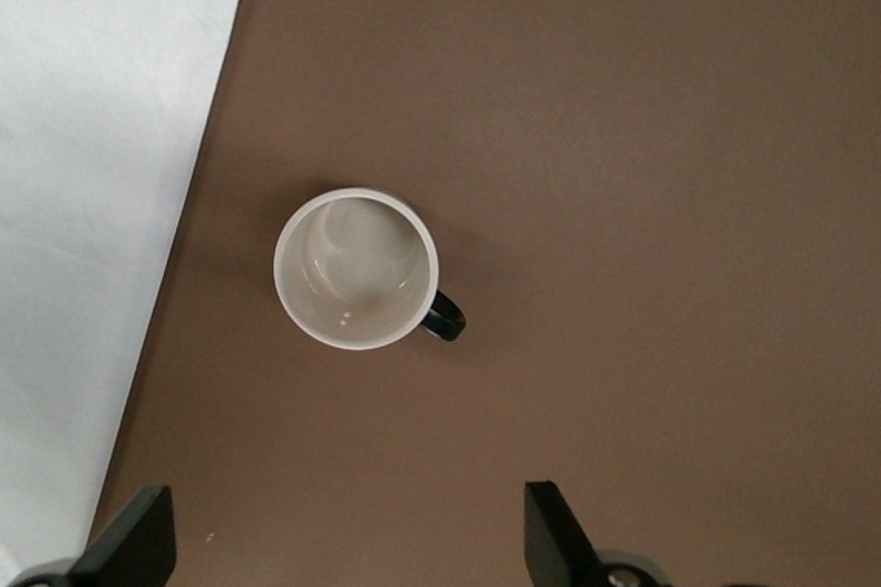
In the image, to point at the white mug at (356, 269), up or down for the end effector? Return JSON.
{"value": "up"}

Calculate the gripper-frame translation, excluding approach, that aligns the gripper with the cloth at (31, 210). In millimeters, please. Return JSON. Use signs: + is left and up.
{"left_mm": 243, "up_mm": 74}

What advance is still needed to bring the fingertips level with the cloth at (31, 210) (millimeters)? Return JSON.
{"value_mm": 274}

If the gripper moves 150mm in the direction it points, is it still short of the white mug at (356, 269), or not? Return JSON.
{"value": true}

